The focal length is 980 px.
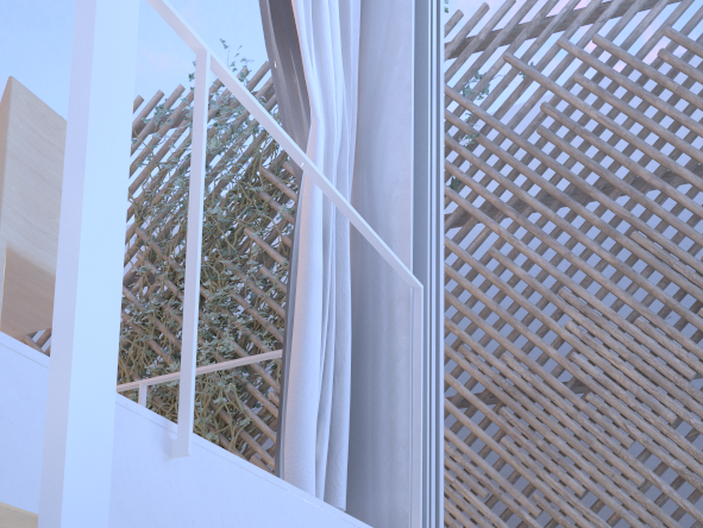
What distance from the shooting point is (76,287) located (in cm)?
27

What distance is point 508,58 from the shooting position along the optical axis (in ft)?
14.4

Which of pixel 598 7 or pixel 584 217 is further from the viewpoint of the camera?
pixel 598 7

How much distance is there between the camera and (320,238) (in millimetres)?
1861

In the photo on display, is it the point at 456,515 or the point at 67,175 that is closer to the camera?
the point at 67,175

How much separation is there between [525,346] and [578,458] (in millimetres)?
531

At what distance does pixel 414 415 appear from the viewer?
179 cm

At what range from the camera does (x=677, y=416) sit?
137 inches

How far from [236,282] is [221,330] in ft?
0.83

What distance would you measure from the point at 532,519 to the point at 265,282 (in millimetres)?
1600

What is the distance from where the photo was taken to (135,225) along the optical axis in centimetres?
487

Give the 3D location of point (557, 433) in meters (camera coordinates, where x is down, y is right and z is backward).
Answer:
(0.58, 0.75, -3.56)

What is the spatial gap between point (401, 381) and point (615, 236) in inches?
86.9

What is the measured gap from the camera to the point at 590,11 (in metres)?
4.43

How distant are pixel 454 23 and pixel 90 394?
4.55 m

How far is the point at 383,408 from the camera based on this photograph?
72.4 inches

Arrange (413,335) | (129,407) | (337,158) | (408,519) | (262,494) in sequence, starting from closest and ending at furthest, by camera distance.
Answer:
(129,407) < (262,494) < (408,519) < (413,335) < (337,158)

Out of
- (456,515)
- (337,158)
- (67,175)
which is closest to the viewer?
(67,175)

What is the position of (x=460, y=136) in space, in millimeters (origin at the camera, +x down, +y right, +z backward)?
(-481, 448, -4400)

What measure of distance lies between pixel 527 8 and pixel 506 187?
82 cm

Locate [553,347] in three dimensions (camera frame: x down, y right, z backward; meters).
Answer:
(0.30, 0.76, -3.79)

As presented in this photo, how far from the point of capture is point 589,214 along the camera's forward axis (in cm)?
392

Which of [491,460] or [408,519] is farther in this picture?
[491,460]
